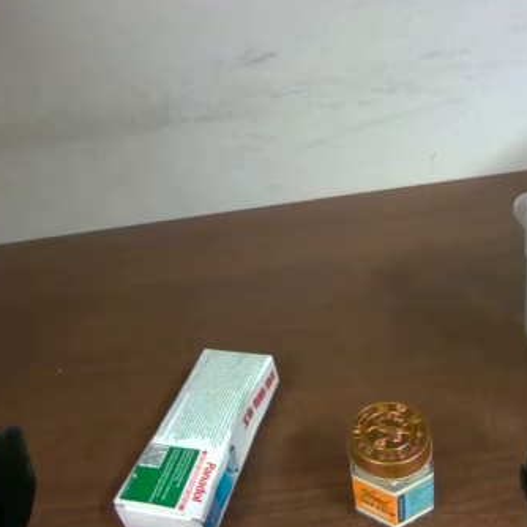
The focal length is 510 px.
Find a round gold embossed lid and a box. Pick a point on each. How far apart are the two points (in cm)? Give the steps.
Round gold embossed lid: at (388, 434), depth ≈ 24.3 cm
Box: at (172, 499), depth ≈ 25.9 cm
Gap in the image plane ≈ 11.3 cm
Depth gap = 25.9 - 24.3 = 1.6 cm
Straight-line distance = √(gap in the image plane² + depth gap²) = √(11.3² + 1.6²) = 11.4 cm
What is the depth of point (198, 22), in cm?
53.8
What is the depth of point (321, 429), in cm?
31.9
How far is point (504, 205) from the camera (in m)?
0.537
